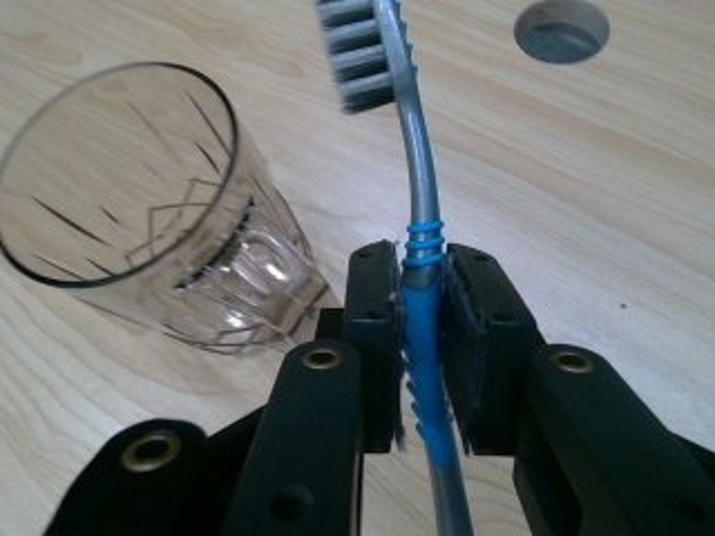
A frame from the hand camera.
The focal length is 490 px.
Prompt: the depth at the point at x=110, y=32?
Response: 32.9 cm.

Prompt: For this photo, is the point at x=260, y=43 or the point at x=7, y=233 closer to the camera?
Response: The point at x=7, y=233.

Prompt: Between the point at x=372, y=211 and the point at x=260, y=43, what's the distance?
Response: 14.2 cm.

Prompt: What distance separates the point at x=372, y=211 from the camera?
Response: 23.7 cm.

